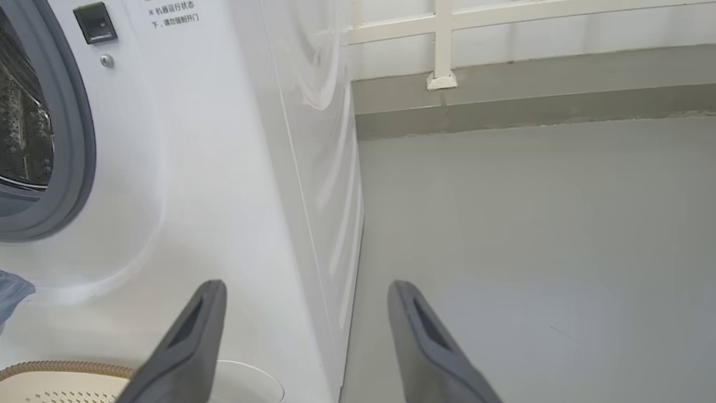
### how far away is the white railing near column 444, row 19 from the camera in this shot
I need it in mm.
964 mm

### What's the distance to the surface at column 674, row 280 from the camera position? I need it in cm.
60.8 cm

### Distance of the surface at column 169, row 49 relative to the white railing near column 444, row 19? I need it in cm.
85.4 cm

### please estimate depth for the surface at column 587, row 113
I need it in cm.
96.8 cm

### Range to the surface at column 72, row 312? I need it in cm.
38.6 cm

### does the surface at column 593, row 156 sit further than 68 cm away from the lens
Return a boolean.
true

